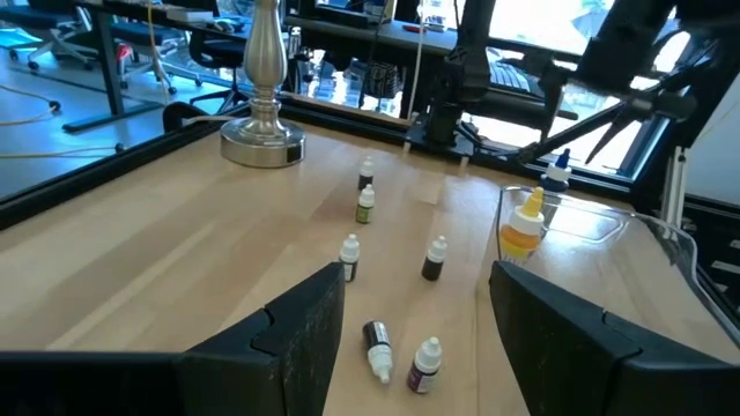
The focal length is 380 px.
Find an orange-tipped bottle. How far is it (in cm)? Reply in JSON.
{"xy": [517, 237], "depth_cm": 32.7}
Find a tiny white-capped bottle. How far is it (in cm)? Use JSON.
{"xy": [350, 246], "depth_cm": 34.8}
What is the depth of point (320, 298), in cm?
8.0
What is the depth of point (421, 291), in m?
0.369
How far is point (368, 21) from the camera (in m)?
1.027
